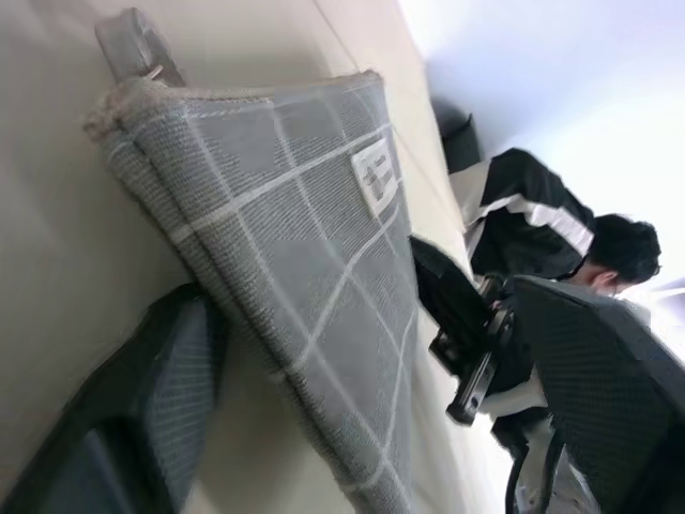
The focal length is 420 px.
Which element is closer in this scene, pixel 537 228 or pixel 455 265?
pixel 455 265

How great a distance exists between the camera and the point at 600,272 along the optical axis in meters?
0.971

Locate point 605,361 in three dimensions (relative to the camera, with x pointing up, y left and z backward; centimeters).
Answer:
(-1.7, -4.3, -6.8)

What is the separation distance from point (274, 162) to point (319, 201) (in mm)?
23

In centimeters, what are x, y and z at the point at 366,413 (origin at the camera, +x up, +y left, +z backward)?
(-3.6, -0.6, -9.8)

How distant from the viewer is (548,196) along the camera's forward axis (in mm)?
921

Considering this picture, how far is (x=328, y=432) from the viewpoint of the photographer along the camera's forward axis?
8.5 cm

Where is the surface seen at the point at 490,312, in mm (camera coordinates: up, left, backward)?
(-31, -86, -244)

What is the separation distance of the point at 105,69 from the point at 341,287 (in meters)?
0.077

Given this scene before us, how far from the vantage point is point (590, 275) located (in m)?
0.975

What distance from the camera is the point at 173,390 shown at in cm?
6.6

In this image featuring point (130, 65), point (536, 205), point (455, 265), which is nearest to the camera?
point (130, 65)

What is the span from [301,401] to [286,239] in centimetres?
3.4

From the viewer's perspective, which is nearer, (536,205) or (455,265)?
(455,265)

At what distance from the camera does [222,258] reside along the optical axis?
7.4cm

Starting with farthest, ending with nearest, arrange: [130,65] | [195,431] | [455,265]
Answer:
[455,265], [130,65], [195,431]

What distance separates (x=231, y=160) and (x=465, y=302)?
7.19 inches

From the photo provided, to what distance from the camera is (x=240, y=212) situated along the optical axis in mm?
79

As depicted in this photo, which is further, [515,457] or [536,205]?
[536,205]

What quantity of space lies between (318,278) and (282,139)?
0.114ft

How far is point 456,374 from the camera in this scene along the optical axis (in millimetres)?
238

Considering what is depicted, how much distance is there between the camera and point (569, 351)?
78 mm

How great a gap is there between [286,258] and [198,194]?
0.024 m
